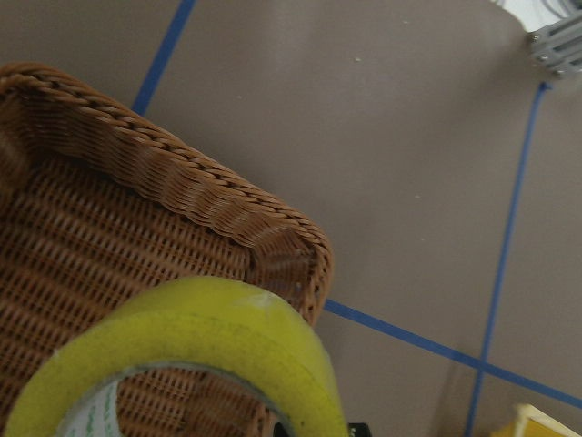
1. Quick one: depth of the spot at pixel (181, 144) (m)?
0.267 m
2. What is the depth value of the spot at pixel (304, 186) (m)?
0.374 m
3. The spot at pixel (33, 251) — depth (m)?
0.278 m
4. How far away from the viewer does the spot at pixel (275, 360) sit (m)?
0.123 m
5. is the spot at pixel (428, 95) further away than 0.2 m from cam
(Y/N)
Y
6. Say the depth of the spot at pixel (228, 177). (in m)
0.278 m
